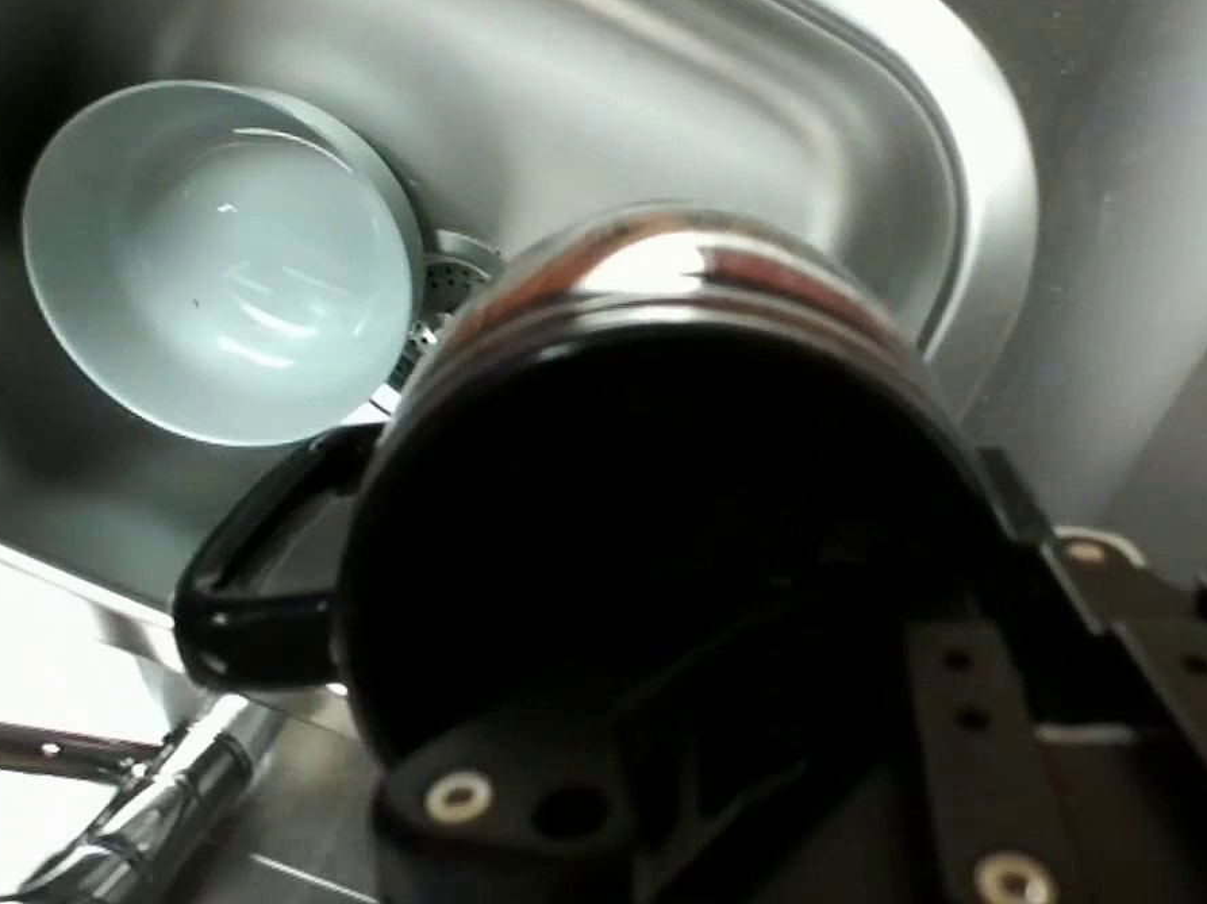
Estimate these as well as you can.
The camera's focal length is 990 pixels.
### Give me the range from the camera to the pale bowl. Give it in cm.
52.7 cm

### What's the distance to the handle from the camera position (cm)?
14.4 cm

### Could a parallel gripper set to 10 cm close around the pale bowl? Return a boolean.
false

